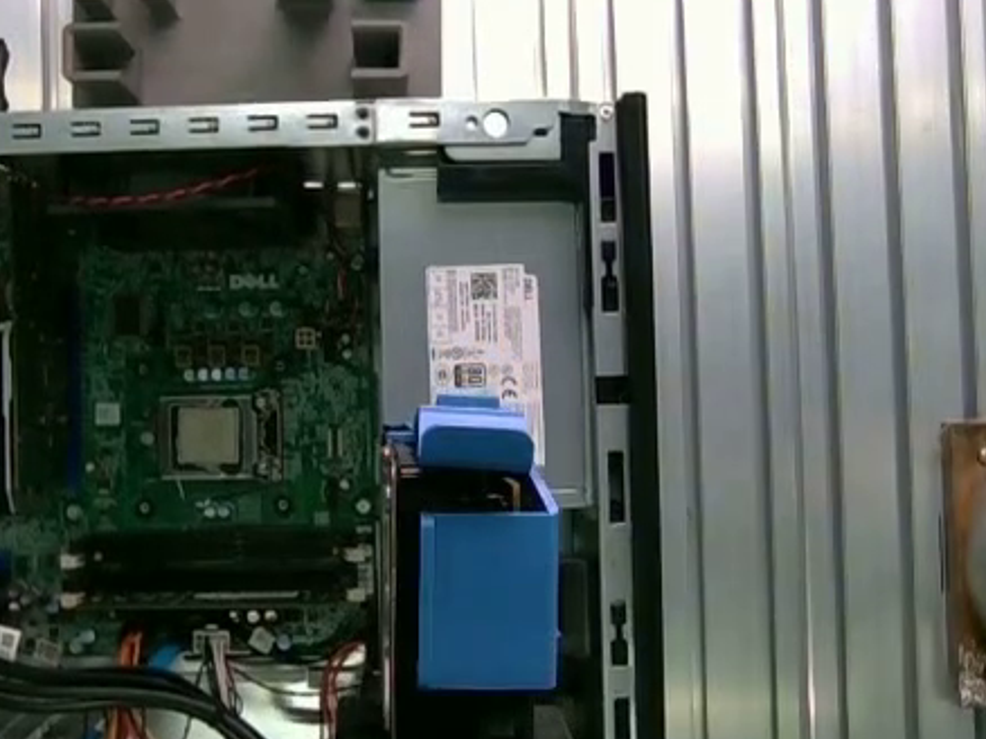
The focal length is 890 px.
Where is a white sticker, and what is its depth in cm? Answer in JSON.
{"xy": [482, 309], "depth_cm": 34.1}
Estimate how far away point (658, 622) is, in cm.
32.7
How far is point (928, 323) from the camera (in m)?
0.500
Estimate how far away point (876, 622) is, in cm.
49.6
